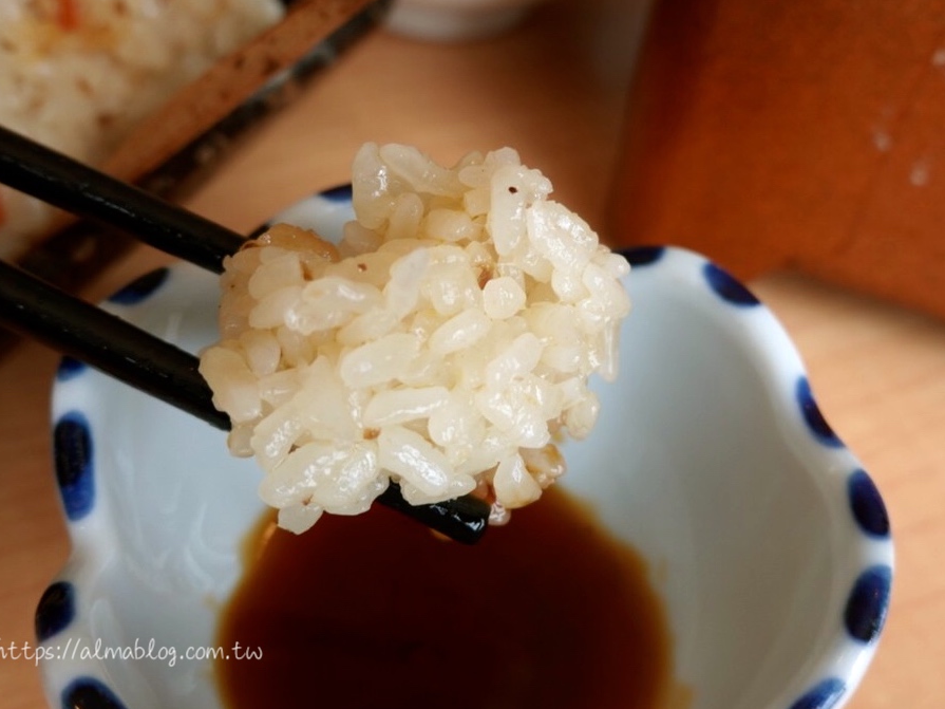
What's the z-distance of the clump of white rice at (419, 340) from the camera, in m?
Around 0.137 m.

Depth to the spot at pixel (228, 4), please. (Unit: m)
Around 0.227 m.

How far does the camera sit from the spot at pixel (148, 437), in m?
Around 0.159 m.

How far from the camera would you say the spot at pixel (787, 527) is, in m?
Around 0.152 m.

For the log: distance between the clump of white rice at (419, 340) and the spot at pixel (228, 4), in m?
Around 0.107 m.

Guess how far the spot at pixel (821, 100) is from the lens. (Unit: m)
Around 0.181 m.

